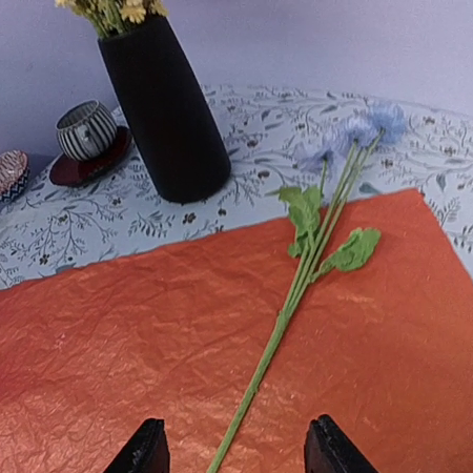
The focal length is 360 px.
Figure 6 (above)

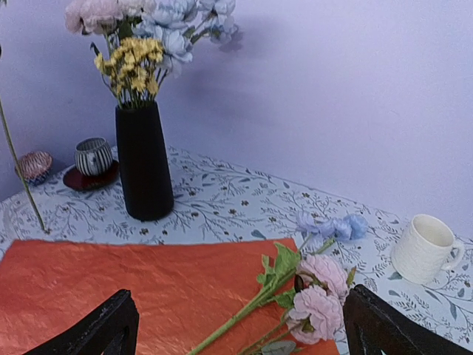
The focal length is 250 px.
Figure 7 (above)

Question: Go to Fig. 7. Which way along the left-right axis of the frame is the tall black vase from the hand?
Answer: Left.

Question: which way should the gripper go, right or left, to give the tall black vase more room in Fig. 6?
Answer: Right.

